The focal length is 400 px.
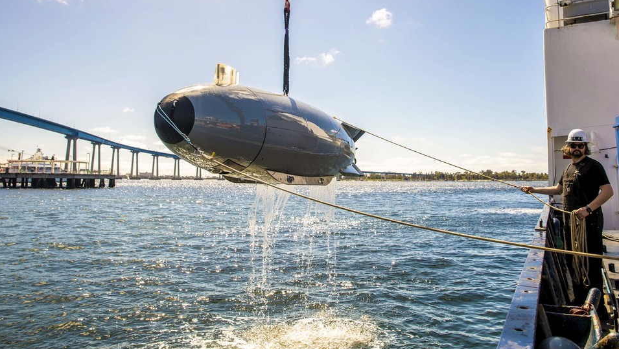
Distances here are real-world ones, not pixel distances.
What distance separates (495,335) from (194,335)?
6.30m

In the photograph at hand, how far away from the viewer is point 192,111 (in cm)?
500

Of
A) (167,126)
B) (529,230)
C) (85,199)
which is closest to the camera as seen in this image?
(167,126)

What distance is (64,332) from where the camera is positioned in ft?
30.0

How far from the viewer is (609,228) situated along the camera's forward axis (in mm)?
9480

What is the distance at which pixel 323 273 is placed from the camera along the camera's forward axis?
13606 mm

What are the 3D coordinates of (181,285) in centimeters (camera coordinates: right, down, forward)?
(-389, 338, 1245)

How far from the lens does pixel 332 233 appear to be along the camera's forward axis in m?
24.6

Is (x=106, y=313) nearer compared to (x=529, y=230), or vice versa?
(x=106, y=313)

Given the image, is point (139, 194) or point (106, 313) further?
point (139, 194)

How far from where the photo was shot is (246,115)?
17.1 feet

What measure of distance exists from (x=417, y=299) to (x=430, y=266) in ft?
13.3

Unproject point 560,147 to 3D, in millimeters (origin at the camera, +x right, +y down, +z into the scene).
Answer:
(6702, -720, 10415)

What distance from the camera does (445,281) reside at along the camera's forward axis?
1235cm

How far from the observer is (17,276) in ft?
45.6

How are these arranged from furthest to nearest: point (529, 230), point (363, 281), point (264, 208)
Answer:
1. point (529, 230)
2. point (363, 281)
3. point (264, 208)

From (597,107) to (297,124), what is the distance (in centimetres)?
865

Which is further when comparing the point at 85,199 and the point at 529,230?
the point at 85,199

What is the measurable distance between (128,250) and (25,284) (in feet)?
18.9

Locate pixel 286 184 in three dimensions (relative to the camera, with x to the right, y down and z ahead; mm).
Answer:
(-355, 151, 6165)

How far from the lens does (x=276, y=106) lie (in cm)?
555

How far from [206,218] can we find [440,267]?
2337cm

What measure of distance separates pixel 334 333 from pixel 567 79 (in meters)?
8.74
